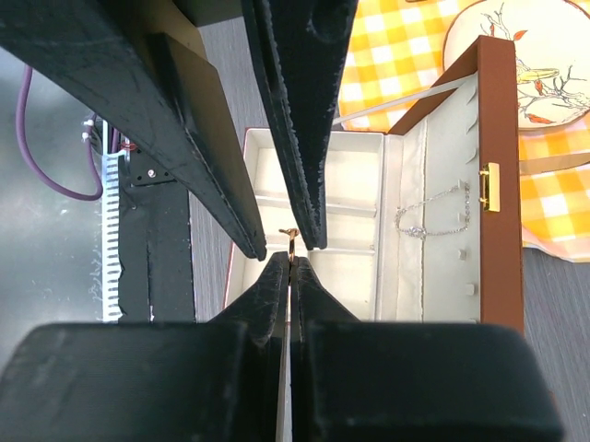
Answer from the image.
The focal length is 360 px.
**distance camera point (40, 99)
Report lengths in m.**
Approx. 0.559 metres.

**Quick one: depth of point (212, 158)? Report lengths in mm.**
Approx. 89 millimetres.

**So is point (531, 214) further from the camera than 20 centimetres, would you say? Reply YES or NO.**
YES.

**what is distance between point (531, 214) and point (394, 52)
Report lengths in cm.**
Approx. 27.7 centimetres.

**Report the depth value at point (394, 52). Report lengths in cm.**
Approx. 49.6 centimetres.

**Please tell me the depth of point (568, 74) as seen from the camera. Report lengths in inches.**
Approx. 17.8 inches.

